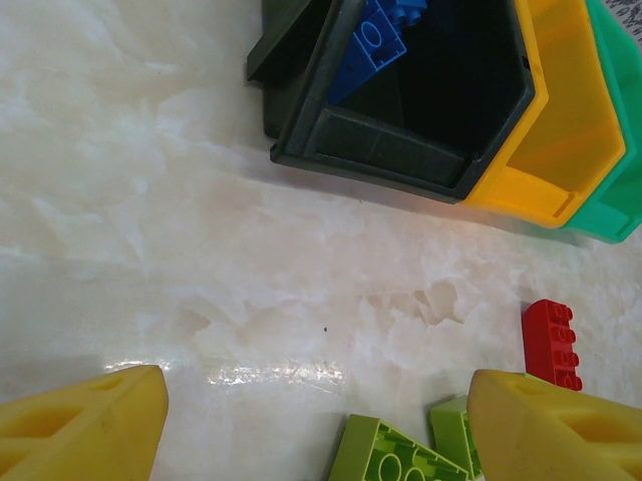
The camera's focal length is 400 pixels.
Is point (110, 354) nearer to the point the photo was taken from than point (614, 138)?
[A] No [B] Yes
[B]
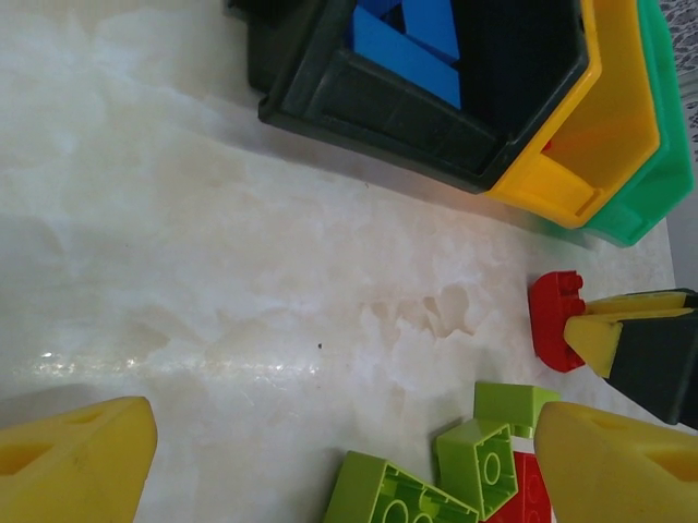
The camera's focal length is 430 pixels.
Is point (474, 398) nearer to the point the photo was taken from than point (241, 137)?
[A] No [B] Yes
[A]
